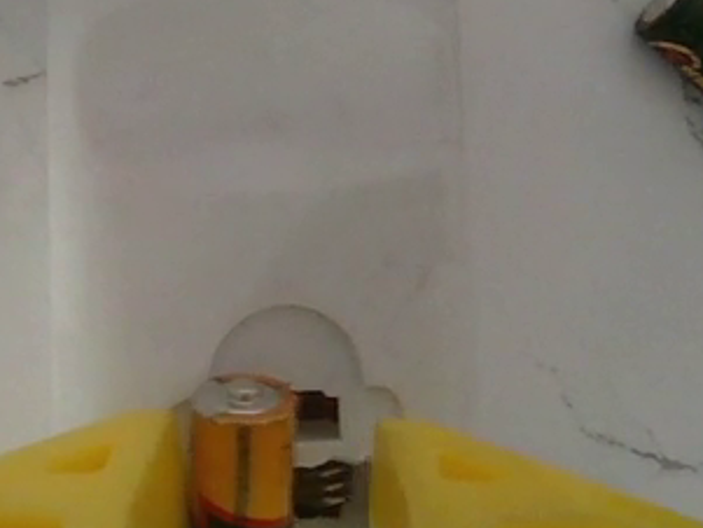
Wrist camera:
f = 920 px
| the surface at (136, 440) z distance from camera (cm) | 8.4 |
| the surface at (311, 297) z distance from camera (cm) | 10.0 |
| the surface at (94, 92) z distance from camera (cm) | 9.4 |
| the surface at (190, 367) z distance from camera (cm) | 9.6 |
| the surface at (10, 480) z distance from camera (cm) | 7.5 |
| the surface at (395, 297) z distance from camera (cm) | 10.2 |
